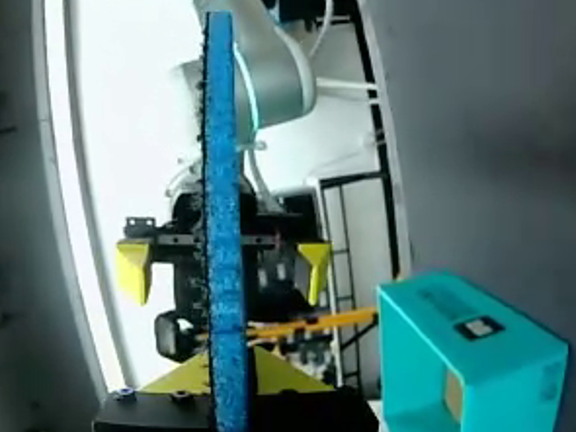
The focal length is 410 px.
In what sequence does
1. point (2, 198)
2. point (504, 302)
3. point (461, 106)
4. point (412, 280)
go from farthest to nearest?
point (2, 198), point (412, 280), point (461, 106), point (504, 302)

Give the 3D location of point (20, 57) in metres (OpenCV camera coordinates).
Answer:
(-2.097, -1.250, 2.596)

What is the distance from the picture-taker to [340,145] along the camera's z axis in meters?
3.124

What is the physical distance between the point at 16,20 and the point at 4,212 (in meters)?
1.592

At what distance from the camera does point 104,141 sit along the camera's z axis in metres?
3.040

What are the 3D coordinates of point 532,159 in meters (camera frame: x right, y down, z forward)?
(0.287, -0.061, 0.419)

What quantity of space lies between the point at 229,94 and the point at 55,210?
3149mm

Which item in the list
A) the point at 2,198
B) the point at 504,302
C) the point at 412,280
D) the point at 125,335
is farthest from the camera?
the point at 125,335

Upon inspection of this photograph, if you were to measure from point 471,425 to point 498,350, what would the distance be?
90mm

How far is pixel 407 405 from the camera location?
0.754 meters

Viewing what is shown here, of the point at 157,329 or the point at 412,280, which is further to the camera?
the point at 157,329

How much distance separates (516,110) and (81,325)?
3.192 meters

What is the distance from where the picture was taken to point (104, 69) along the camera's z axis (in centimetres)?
295.6

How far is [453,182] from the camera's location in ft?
2.131

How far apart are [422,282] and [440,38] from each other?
403 mm

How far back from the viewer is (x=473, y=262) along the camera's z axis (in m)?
0.610

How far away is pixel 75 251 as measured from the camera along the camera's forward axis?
2826 mm

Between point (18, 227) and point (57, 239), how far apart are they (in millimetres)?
381

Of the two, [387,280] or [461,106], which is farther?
[387,280]

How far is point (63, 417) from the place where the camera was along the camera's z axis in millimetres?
2942

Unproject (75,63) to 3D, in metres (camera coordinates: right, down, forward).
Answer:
(-1.743, -1.262, 2.926)

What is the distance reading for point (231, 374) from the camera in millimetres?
76

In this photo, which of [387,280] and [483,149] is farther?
[387,280]
